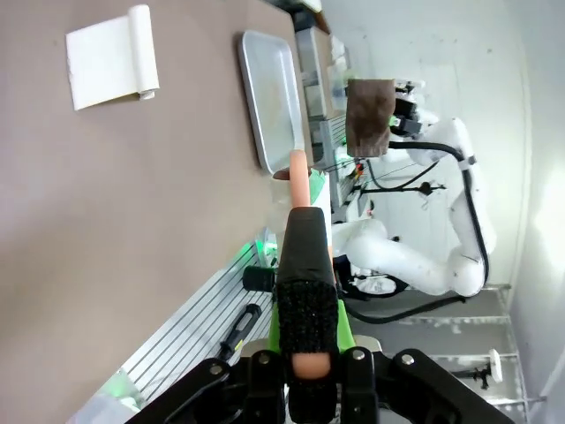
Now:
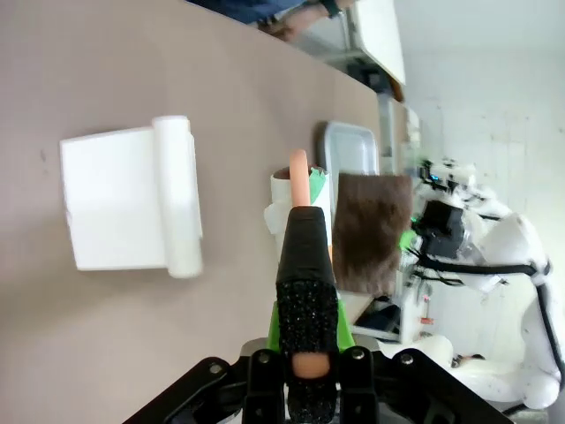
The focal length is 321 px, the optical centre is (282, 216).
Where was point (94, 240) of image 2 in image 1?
[88, 88]
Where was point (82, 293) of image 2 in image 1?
[78, 129]
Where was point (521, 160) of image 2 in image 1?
[451, 79]
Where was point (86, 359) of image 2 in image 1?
[80, 178]
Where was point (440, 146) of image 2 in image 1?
[371, 72]
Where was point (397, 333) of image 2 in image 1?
hidden
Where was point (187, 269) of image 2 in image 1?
[151, 86]
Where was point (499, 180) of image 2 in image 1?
[431, 100]
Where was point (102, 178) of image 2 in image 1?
[95, 48]
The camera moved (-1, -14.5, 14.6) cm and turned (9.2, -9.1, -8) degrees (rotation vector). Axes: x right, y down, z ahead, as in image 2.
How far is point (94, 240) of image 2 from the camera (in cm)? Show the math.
Same point in image 1: (88, 88)
Lens distortion: too large to triangulate
Depth ≈ 22.2 cm
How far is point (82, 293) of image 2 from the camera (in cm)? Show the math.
Same point in image 1: (78, 129)
Lens distortion: too large to triangulate
Depth ≈ 23.0 cm
